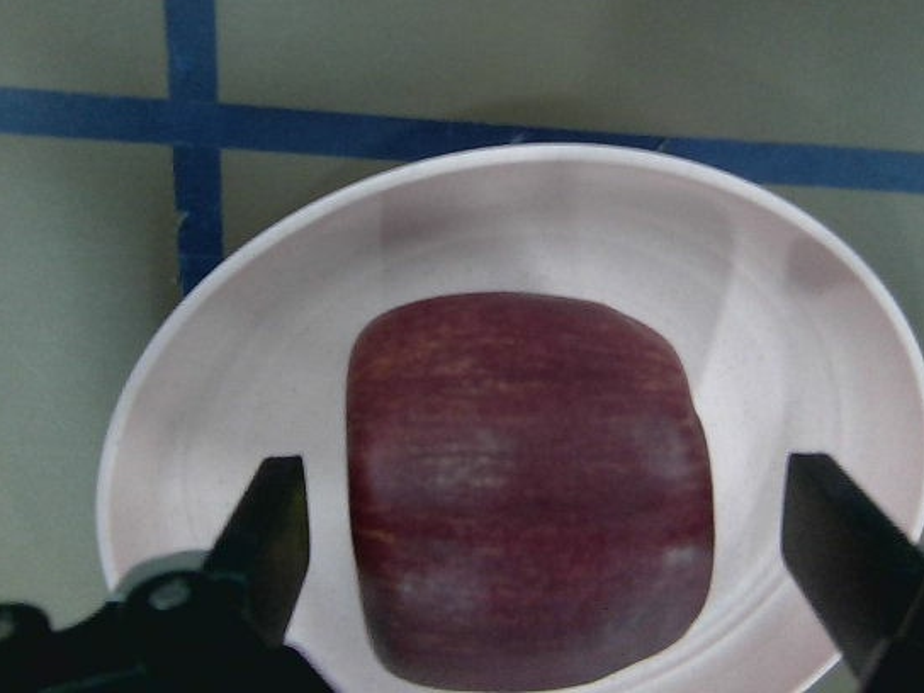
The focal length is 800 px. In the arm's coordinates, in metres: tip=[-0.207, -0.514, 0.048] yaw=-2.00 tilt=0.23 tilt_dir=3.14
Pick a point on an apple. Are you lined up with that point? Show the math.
Apple: pixel (530, 496)
Going straight down, the gripper lands at: (543, 475)
Gap right in the image ≈ -0.006 m
Gap up in the image ≈ 0.018 m (as if seen from straight overhead; perspective puts the point's pixel below the landing spot)
Image right, in the arm's axes = (cos(yaw), sin(yaw)) = (cos(-2.00), sin(-2.00)) = (-0.416, -0.909)
Image up, in the arm's axes = (-sin(yaw), cos(yaw)) = (0.909, -0.416)
Move = gap right × image right + gap up × image up = -0.006 × (-0.416, -0.909) + 0.018 × (0.909, -0.416) = (0.019, -0.002) m
New position = tip + move = (-0.207, -0.514) + (0.019, -0.002) = (-0.188, -0.516) m
Distance to move = √(0.019² + (-0.002)²) = 0.019 m
Lined up (within 0.02 m)? 0.019 < 0.02, so yes
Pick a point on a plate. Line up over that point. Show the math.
Plate: pixel (790, 337)
Going straight down, the gripper lands at: (543, 475)
Gap right in the image ≈ 0.065 m
Gap up in the image ≈ 0.009 m
Image right, in the arm's axes = (cos(yaw), sin(yaw)) = (cos(-2.00), sin(-2.00)) = (-0.416, -0.909)
Image up, in the arm's axes = (-sin(yaw), cos(yaw)) = (0.909, -0.416)
Move = gap right × image right + gap up × image up = 0.065 × (-0.416, -0.909) + 0.009 × (0.909, -0.416) = (-0.019, -0.063) m
New position = tip + move = (-0.207, -0.514) + (-0.019, -0.063) = (-0.226, -0.577) m
Distance to move = √((-0.019)² + (-0.063)²) = 0.066 m
Lined up before the move (within 0.02 m)? 0.066 ≥ 0.02, so no
